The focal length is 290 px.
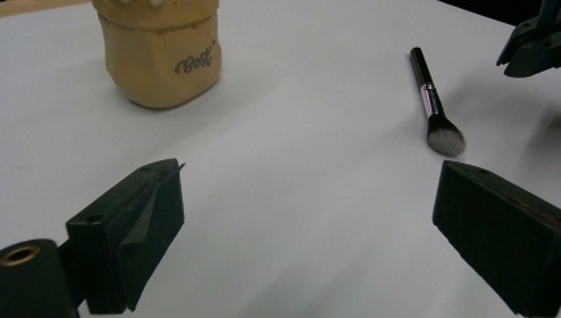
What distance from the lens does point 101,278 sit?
0.197 feet

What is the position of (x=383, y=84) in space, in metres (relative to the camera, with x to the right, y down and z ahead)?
(0.096, -0.071, 0.271)

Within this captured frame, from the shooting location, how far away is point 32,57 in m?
0.241

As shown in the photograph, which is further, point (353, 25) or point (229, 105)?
point (353, 25)

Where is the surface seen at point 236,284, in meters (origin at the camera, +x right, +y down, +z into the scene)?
(-0.021, 0.060, 0.137)

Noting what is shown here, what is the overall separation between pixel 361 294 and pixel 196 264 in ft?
0.272

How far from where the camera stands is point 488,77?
30.0 centimetres

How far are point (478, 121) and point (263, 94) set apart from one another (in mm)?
187

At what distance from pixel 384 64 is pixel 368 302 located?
0.240 meters

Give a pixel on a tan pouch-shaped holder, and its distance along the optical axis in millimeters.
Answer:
[162,58], 184 millimeters

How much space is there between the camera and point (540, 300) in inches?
2.41

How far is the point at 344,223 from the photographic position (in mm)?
167

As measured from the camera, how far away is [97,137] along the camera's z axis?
7.49 inches

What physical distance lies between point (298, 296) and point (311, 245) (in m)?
0.027

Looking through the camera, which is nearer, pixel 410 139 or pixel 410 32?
pixel 410 139

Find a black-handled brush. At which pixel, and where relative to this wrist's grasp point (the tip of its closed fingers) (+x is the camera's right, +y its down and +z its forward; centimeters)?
(433, 100), offset (11.8, -5.7, 12.6)

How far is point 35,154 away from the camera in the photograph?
176 millimetres

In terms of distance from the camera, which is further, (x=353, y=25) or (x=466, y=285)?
(x=353, y=25)

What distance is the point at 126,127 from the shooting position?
198 millimetres
